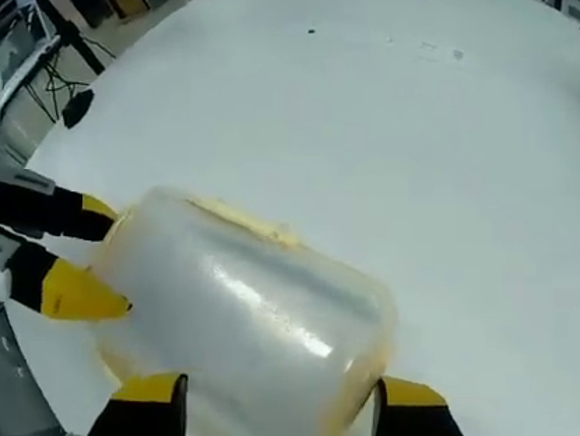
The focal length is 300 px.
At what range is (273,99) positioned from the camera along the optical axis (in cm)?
31.0

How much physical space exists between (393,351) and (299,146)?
0.190 meters

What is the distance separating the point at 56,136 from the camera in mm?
446

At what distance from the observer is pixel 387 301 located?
0.610 feet

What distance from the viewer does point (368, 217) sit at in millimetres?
219

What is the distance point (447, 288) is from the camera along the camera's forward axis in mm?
180

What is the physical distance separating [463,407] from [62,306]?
0.781 ft

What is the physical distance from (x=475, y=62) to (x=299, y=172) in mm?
288

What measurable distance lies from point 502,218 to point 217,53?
0.437 m

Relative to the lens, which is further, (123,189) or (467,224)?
(123,189)

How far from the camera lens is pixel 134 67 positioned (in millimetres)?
478

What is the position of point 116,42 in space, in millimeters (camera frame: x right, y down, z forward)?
(-2210, -2358, 2868)

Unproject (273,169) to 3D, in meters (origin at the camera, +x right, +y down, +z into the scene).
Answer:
(-0.015, -0.043, 0.260)

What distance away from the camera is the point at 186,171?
28.5 cm

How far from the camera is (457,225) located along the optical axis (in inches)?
7.85

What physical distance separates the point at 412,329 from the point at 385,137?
166mm

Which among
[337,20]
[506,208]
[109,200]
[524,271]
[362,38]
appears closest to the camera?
[524,271]

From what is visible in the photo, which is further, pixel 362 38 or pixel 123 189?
pixel 362 38

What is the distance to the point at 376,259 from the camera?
20.2 centimetres

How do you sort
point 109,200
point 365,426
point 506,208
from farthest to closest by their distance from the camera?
point 109,200
point 506,208
point 365,426

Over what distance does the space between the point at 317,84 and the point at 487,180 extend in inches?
8.04

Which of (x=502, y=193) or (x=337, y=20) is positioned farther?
(x=337, y=20)

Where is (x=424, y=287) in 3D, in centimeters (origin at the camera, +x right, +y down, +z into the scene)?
(9.3, 4.6, 18.5)
